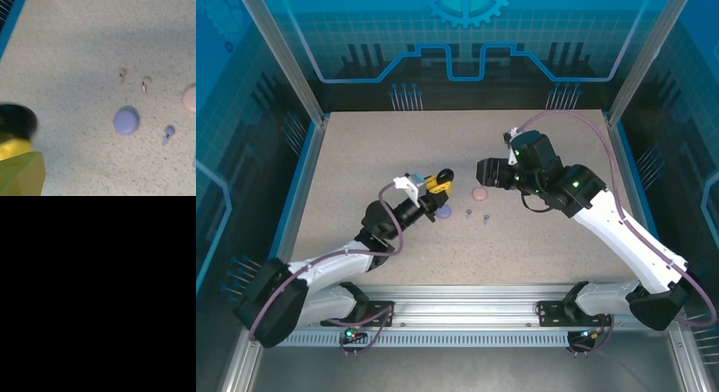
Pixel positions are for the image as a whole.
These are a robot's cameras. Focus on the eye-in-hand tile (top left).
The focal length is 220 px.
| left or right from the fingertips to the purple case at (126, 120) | right |
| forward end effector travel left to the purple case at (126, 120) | 10.5 inches |
